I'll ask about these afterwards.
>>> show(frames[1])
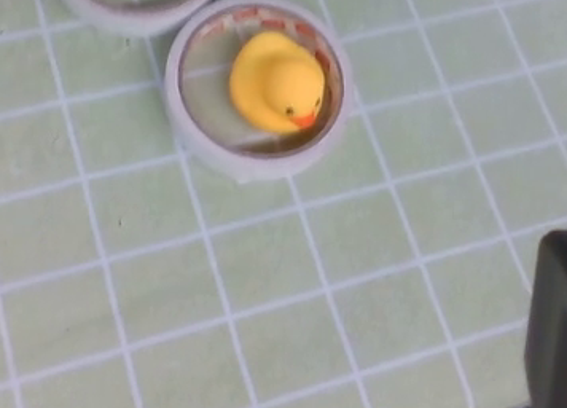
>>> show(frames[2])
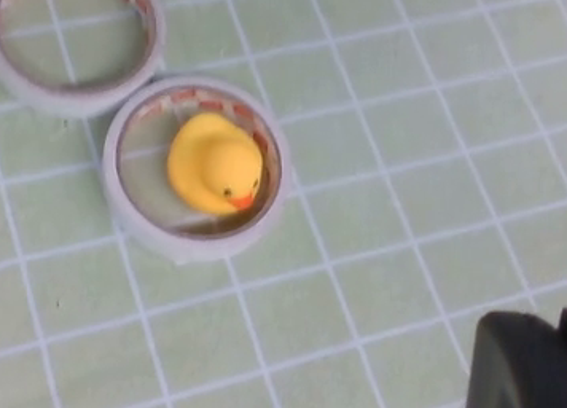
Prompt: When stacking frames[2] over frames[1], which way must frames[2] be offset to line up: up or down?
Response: up

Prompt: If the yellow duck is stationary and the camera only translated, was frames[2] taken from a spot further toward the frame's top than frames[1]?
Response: yes

